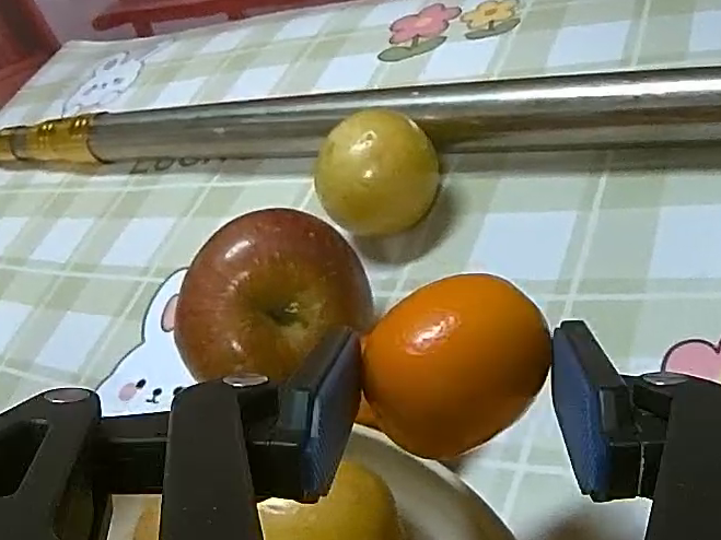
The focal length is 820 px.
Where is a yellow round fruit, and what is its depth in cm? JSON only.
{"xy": [374, 174], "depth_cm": 30.0}
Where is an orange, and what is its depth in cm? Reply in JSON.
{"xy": [453, 362], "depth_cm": 13.7}
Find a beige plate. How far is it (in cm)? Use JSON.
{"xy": [453, 529], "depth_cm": 18.9}
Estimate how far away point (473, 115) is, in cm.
32.4
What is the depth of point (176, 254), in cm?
36.3
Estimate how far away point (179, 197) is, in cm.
39.9
